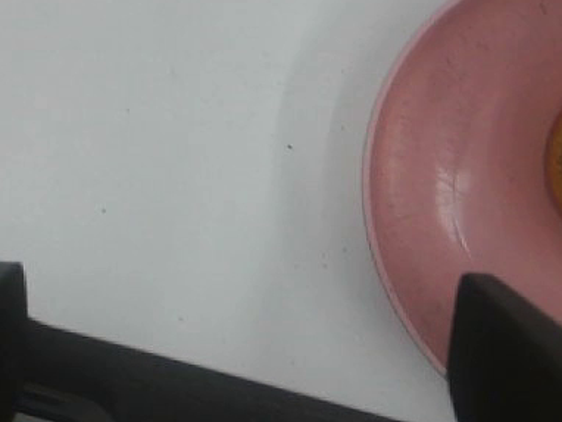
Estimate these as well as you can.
Along the approach axis, how far is the pink dish seen at <468, 172> ahead of the jaws? I need it in meters.
Answer:
0.174m
Which way is the pink dish seen at <468, 172> from the gripper, left or right?
Answer:
right
